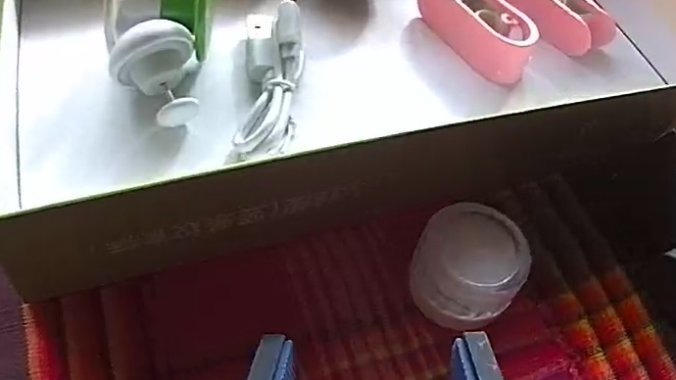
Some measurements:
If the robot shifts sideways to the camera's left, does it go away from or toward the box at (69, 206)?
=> toward
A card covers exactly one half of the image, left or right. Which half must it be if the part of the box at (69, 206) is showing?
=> right
